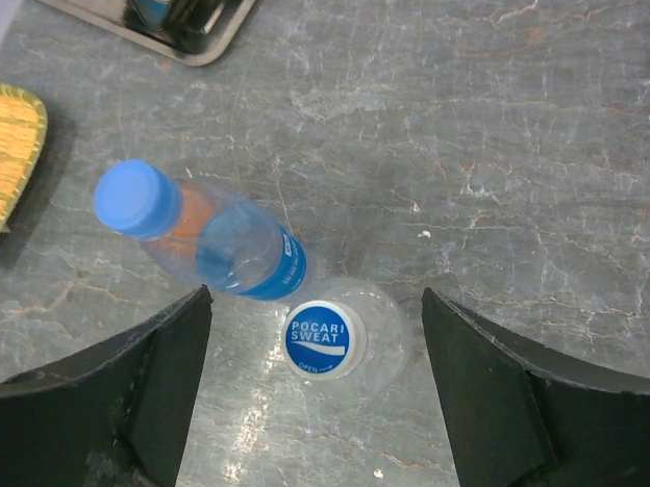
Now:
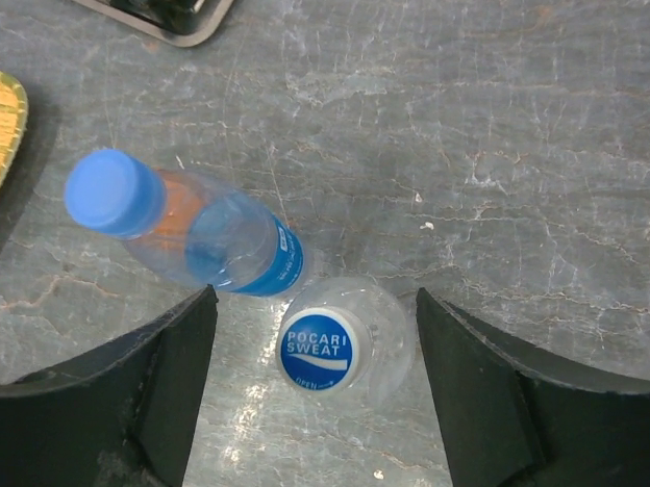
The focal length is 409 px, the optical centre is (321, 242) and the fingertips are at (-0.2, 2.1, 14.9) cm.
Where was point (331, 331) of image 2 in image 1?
[330, 321]
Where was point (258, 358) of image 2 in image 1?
[263, 361]
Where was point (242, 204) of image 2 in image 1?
[250, 211]
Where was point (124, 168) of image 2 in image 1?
[147, 176]
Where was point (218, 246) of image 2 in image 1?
[227, 250]
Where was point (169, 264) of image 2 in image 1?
[181, 266]
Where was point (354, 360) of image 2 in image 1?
[351, 347]
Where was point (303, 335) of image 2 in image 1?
[306, 324]
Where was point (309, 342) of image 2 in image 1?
[311, 331]
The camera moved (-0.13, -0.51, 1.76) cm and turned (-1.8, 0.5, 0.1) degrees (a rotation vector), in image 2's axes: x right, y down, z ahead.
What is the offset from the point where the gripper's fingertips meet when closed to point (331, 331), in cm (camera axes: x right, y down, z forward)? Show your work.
In image 1: (330, 321)
Lens distortion: small
With the camera's turn undone = (330, 321) rotated by (1.8, -0.5, -0.1) degrees = (327, 308)
Parallax in y = 308 - 331 = -23 px
Pixels from centre = 308 - 242 = 66 px
Depth = (focal length * move down - pixels from centre * move ahead) / parallax = (409 * (-0.51) - 66 * 1.76) / (-23) = (-208.59 - 116.16) / (-23) = -324.75 / (-23) = 14.1 cm
Right of the camera = (x - centre x) * depth / focal length = (331 - 321) * 14.1 / 409 = 0.3 cm
Down from the camera = (y - centre y) * depth / focal length = (331 - 242) * 14.1 / 409 = 3.1 cm
From the fingertips = (right, down, depth) - fingertips = (0.3, 3.1, 14.1) - (-0.2, 2.1, 14.9) = (0.5, 1.0, -0.8) cm
If I closed now, would that point be between the fingertips? yes
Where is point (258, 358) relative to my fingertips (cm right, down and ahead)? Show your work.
In image 1: (263, 361)
Lens distortion: small
With the camera's turn undone = (263, 361) rotated by (1.8, -0.5, -0.1) degrees = (260, 347)
Parallax in y = 347 - 358 = -11 px
Pixels from centre = 347 - 242 = 105 px
Depth = (focal length * move down - pixels from centre * move ahead) / parallax = (409 * (-0.51) - 105 * 1.76) / (-11) = (-208.59 - 184.8) / (-11) = -393.39 / (-11) = 35.8 cm
Right of the camera = (x - centre x) * depth / focal length = (258 - 321) * 35.8 / 409 = -5.5 cm
Down from the camera = (y - centre y) * depth / focal length = (358 - 242) * 35.8 / 409 = 10.2 cm
From the fingertips = (right, down, depth) - fingertips = (-5.5, 10.2, 35.8) - (-0.2, 2.1, 14.9) = (-5.3, 8.1, 20.9) cm
If I closed now, would that point be between the fingertips? no
